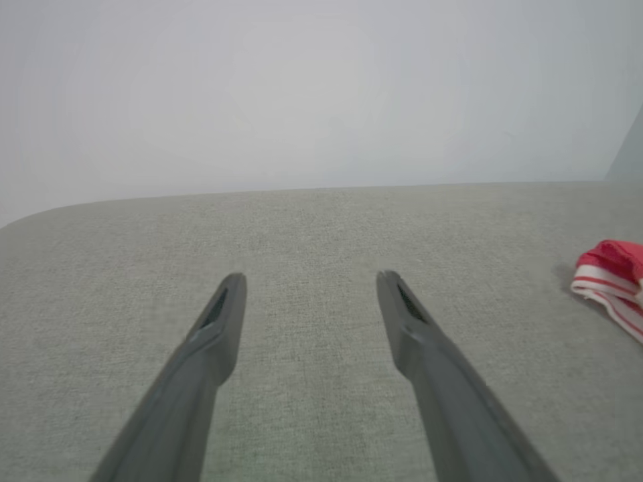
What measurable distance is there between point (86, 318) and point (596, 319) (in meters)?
0.340

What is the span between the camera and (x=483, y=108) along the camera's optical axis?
0.523 m

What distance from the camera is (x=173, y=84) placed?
17.18 inches

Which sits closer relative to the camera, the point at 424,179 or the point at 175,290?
the point at 175,290

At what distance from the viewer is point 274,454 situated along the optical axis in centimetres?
15.5

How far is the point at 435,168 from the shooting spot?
22.53 inches

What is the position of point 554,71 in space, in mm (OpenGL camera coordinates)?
(367, 267, -504)

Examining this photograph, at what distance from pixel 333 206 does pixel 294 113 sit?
22.9cm

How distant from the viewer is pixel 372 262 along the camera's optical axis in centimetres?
25.4

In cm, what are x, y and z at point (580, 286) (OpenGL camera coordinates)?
(17.9, -3.1, -22.8)

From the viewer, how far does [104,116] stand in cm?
44.5

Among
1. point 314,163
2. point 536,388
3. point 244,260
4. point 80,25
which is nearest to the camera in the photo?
point 536,388

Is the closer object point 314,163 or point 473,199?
point 473,199

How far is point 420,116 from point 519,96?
6.51 inches

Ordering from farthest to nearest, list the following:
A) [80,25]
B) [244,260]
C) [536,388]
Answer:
1. [80,25]
2. [244,260]
3. [536,388]

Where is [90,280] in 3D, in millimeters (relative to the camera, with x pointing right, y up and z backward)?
(-184, -31, -254)

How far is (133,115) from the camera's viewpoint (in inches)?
17.78

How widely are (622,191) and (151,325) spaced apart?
476 millimetres

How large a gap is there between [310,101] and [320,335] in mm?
382

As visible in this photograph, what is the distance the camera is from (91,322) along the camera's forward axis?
8.62 inches

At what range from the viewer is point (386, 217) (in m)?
0.309

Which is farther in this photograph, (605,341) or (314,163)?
(314,163)

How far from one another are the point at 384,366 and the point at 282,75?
0.414 m
